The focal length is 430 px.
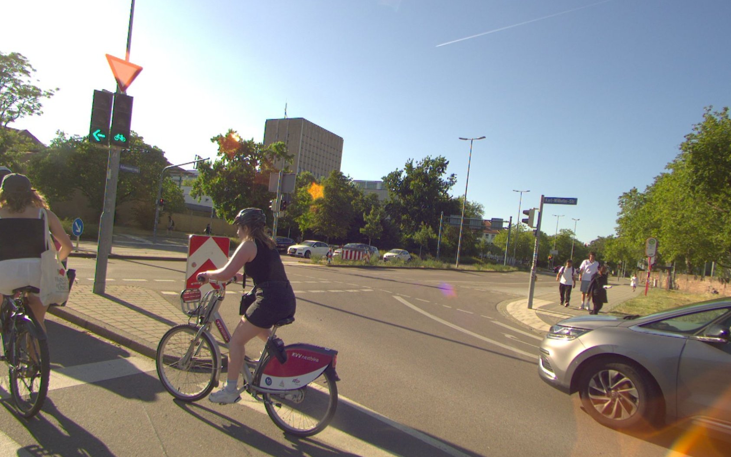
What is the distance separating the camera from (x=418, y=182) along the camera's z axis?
7842 cm

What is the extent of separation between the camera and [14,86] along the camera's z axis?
46018mm

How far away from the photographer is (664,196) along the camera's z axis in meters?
50.1

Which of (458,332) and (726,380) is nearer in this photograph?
(726,380)

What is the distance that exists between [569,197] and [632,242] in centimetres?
5386

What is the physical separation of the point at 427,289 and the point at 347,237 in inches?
2458

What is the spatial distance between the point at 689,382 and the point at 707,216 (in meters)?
47.3

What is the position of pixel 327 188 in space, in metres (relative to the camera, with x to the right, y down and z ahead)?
(-5.77, -5.66, 64.41)

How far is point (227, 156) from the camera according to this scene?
4675 centimetres

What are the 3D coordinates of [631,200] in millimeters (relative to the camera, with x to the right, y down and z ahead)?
(36700, -3634, 59625)

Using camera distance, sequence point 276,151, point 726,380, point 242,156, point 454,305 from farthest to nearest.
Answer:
point 276,151 > point 242,156 > point 454,305 > point 726,380

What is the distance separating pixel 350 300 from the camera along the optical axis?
36.1 ft

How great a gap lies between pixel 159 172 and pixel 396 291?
2623 cm

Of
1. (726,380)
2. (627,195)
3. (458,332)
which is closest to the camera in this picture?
(726,380)

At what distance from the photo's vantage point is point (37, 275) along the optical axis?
10.0 feet

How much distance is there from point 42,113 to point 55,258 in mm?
65288

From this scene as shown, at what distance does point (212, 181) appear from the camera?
4793cm

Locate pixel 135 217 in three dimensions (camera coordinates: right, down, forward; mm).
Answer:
(-25424, -1128, 47126)

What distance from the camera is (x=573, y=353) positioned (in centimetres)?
486

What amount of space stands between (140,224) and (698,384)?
152 ft

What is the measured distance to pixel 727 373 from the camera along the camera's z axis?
12.9 ft

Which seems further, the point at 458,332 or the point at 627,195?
the point at 627,195

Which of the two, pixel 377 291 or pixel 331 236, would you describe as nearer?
pixel 377 291
